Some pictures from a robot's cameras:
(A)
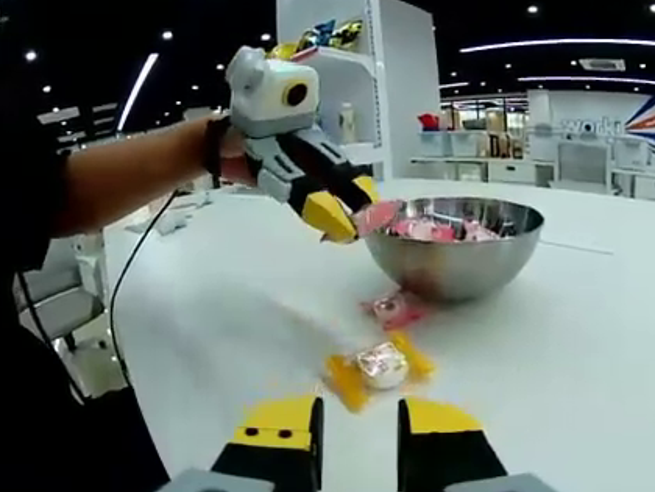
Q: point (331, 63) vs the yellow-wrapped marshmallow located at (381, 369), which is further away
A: That's point (331, 63).
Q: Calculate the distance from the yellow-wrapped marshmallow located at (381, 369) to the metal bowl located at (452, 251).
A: It's about 0.108 m.
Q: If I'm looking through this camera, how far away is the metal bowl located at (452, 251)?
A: That's 0.251 m.
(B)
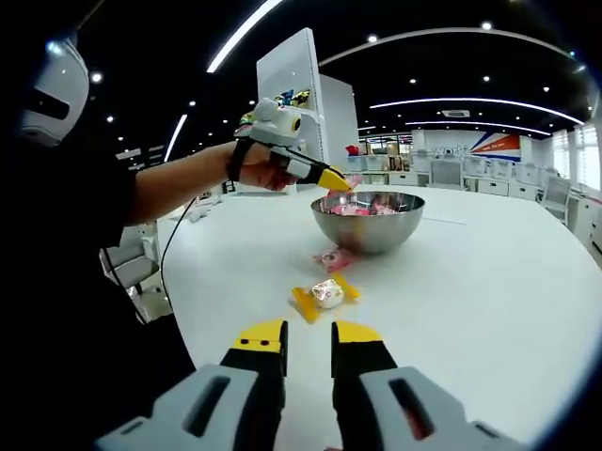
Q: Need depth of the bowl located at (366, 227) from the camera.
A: Close to 0.257 m.
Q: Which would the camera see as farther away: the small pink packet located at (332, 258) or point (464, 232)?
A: That's point (464, 232).
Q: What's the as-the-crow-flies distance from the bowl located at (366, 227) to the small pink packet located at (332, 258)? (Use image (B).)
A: Best guess: 0.077 m.
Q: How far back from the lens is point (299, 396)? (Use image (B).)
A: The camera is 0.113 m from point (299, 396).
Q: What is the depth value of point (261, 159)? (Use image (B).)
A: About 0.299 m from the camera.
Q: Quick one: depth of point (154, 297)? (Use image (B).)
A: Somewhere near 1.290 m.
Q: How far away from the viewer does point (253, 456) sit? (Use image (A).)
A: It's roughly 0.066 m from the lens.
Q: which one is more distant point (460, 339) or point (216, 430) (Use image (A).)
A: I think point (460, 339).
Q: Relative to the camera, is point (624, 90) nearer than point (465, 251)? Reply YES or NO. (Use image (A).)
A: NO
